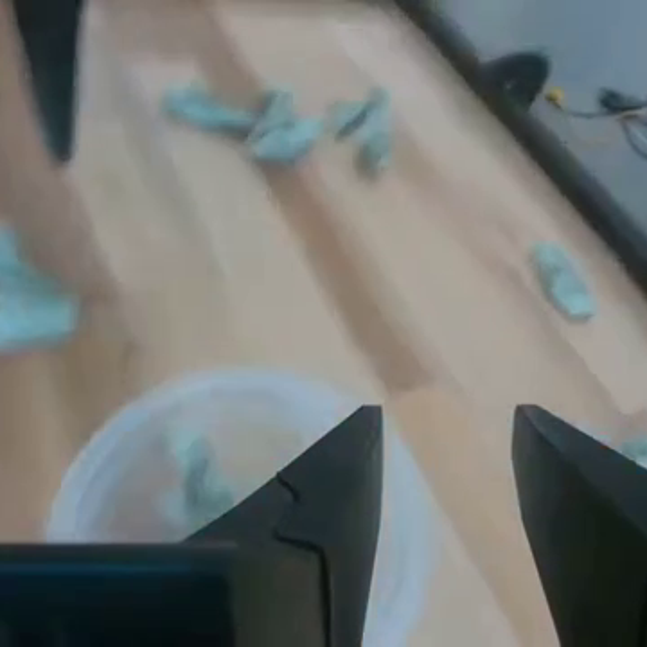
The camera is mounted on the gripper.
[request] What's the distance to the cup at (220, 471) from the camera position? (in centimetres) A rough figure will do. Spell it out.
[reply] Twenty-three centimetres
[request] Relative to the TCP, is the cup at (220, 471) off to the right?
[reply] No
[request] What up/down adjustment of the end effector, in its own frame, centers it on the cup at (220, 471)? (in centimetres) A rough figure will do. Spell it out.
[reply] Eight centimetres down
